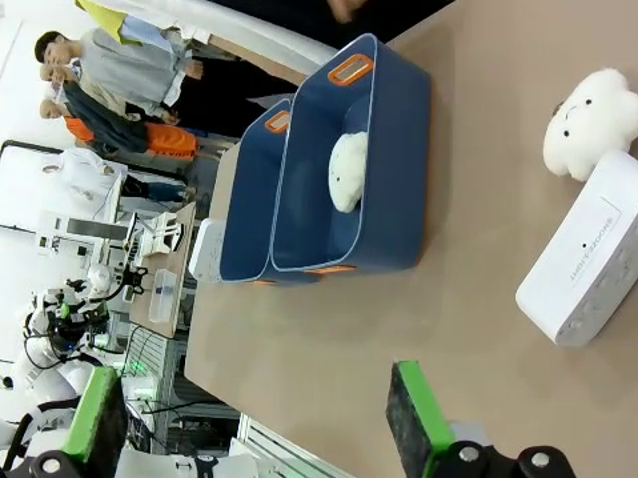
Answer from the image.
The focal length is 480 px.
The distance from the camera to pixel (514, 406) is 391 millimetres.
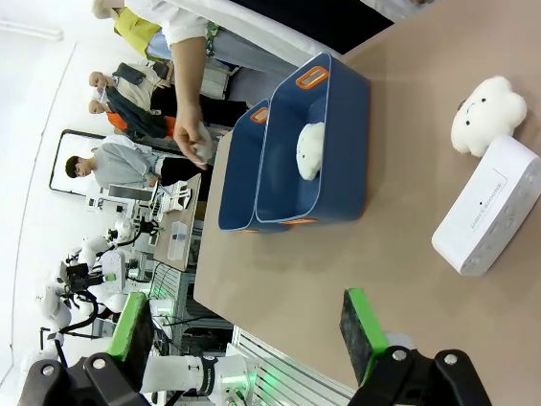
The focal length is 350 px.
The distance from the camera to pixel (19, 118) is 3033 millimetres.
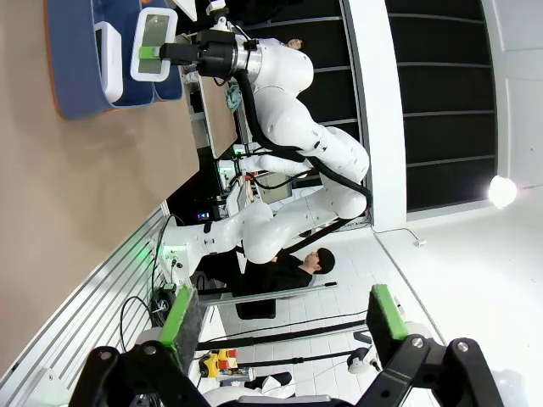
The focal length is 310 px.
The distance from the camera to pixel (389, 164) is 4007 millimetres.
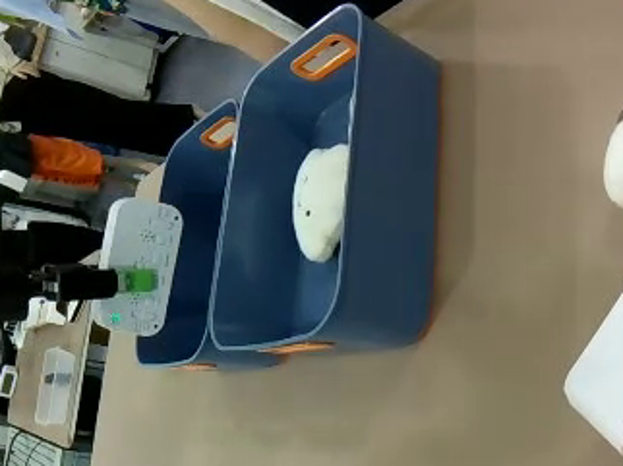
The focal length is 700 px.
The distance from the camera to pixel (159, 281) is 672 millimetres.
